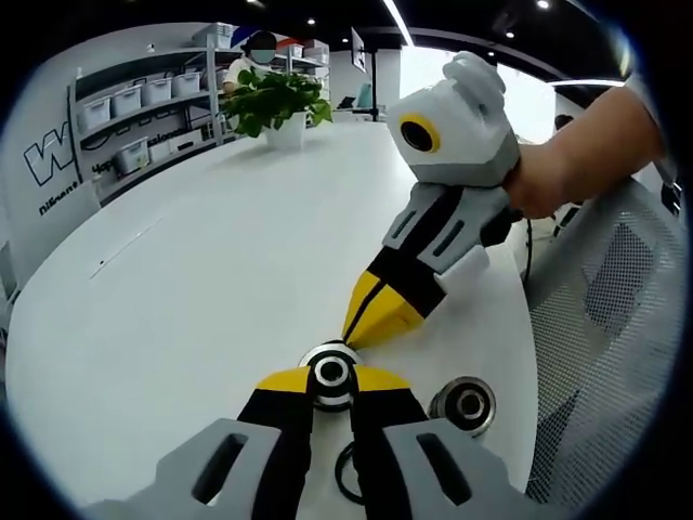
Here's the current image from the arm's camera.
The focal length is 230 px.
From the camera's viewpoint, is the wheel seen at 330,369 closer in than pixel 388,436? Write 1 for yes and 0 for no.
0
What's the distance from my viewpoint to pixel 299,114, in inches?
24.5 inches or so.
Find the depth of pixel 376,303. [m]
The camera is 0.131 metres from pixel 376,303.
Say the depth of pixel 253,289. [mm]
Maybe 200 millimetres.
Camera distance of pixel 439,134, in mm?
The depth is 104 millimetres.
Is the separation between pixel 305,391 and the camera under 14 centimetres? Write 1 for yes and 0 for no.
1
